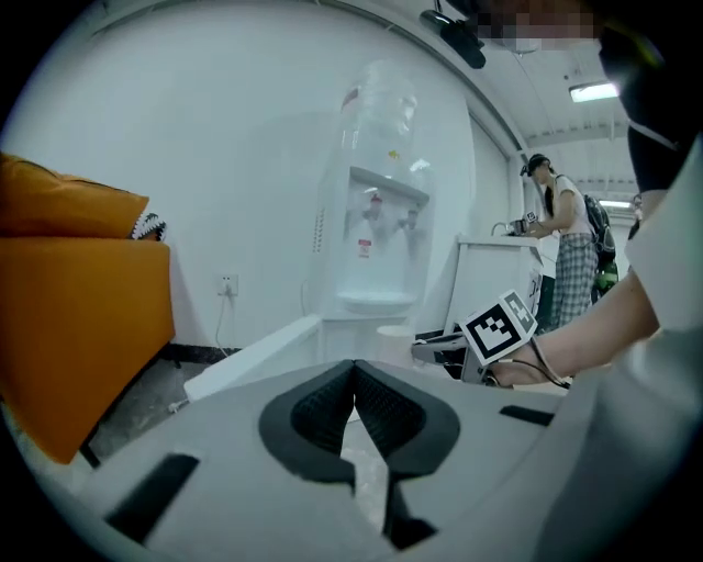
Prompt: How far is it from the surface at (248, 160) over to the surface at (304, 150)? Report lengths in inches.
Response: 9.4 inches

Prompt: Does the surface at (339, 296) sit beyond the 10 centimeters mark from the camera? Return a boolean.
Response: True

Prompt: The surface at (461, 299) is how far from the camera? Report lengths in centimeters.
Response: 102.6 centimeters

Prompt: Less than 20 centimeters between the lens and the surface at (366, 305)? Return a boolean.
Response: False

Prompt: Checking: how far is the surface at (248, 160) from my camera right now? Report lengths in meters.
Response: 0.523 meters

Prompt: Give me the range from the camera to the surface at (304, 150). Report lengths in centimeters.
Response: 59.7 centimeters

